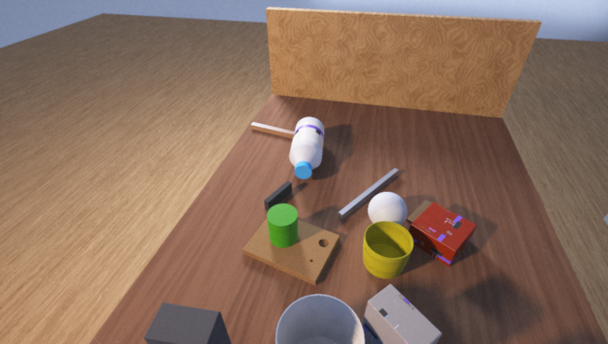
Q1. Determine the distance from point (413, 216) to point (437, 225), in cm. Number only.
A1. 5.7

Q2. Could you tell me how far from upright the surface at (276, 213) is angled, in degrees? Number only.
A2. 90

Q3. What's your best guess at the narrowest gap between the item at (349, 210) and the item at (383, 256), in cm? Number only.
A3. 6.3

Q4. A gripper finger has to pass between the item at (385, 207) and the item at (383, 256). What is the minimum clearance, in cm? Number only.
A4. 1.2

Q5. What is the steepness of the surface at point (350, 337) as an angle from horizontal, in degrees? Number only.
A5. 87

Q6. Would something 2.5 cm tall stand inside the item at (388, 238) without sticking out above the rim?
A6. yes

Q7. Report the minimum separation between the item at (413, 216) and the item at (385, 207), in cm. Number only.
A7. 1.5

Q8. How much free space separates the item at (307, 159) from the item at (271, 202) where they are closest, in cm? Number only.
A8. 1.8

